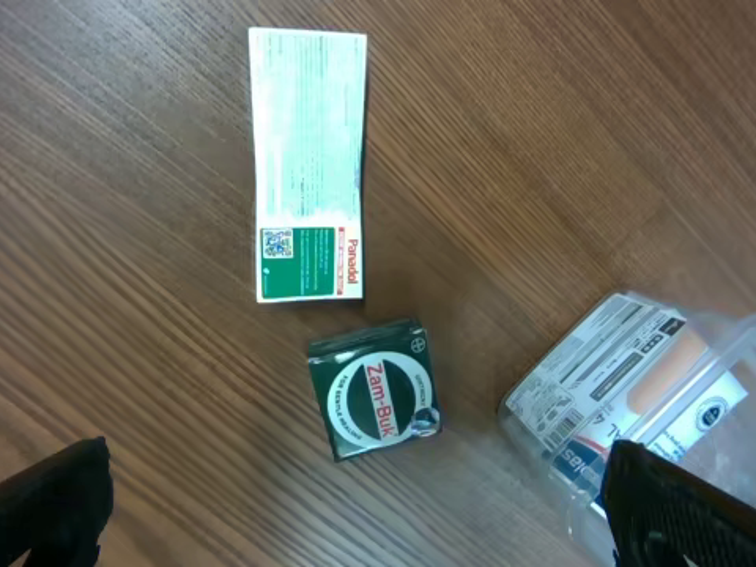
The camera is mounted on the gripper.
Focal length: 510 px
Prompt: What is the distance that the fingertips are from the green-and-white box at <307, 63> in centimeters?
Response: roughly 18.0 cm

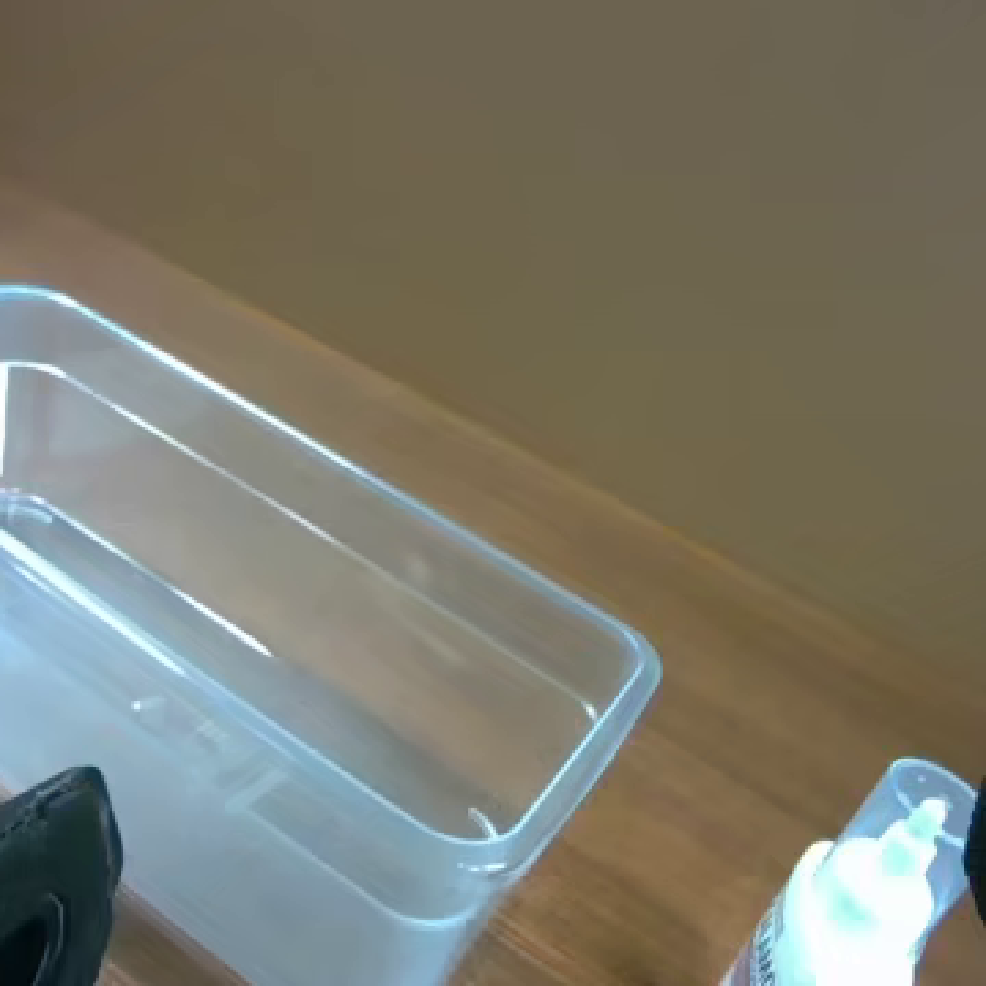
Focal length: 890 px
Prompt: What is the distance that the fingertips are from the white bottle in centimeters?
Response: roughly 16.1 cm

